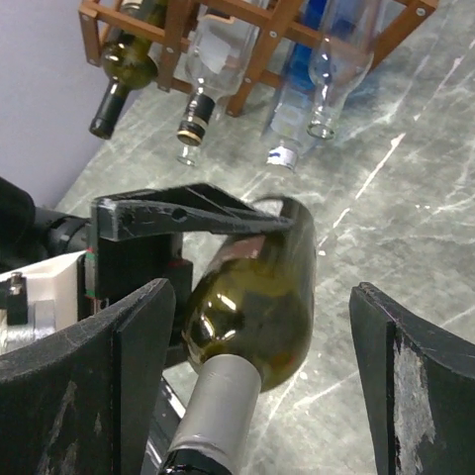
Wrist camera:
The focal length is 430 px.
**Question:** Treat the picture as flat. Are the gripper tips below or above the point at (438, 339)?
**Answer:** Above.

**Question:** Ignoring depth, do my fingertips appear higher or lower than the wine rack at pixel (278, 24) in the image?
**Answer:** Lower.

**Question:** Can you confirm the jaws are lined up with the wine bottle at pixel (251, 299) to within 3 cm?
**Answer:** No.

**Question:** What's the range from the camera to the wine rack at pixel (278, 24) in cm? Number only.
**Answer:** 44.1

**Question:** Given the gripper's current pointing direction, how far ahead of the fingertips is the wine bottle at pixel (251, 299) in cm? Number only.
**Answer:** 3.7

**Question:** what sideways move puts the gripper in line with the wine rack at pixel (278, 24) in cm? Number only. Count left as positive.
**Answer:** -0.4

